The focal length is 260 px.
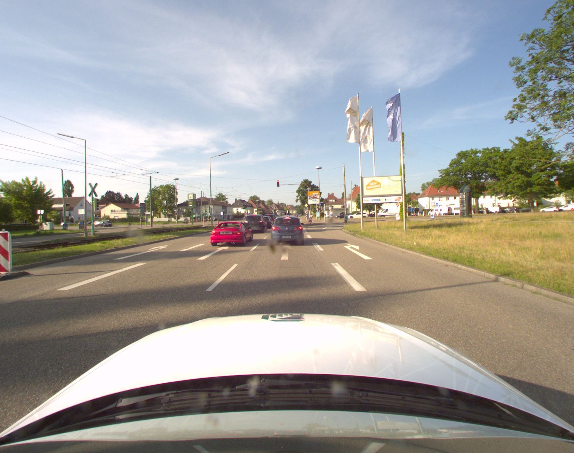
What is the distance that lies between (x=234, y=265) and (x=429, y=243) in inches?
357

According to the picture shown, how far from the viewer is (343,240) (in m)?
15.5

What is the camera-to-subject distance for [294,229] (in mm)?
12977

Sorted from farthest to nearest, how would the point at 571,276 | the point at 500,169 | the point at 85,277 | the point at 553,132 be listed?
1. the point at 500,169
2. the point at 553,132
3. the point at 85,277
4. the point at 571,276

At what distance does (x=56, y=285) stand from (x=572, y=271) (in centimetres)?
1159

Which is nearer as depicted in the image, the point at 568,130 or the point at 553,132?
the point at 568,130

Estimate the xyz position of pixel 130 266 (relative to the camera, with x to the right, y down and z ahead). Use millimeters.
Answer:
(-4779, 1198, 7862)

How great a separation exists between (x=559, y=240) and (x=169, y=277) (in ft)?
52.6

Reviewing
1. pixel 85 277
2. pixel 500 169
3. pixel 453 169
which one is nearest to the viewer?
pixel 85 277

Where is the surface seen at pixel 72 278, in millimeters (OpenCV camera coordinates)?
(-5358, 1280, 6420)

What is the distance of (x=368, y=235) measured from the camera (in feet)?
55.1

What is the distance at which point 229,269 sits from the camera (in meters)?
7.32

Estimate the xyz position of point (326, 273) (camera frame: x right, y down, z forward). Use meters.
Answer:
(1.02, 1.20, 6.88)

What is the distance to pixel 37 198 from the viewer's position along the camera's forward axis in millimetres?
48985

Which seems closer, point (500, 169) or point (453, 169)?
point (500, 169)

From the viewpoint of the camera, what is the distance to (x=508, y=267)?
6.95 m

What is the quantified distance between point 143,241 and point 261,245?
21.8ft

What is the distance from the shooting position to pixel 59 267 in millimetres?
7915

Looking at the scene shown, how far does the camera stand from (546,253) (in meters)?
9.17

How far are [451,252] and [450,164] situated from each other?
5561cm

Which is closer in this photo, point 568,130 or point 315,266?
point 315,266

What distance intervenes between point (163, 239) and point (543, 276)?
1667 cm

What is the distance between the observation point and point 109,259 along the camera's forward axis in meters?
9.20
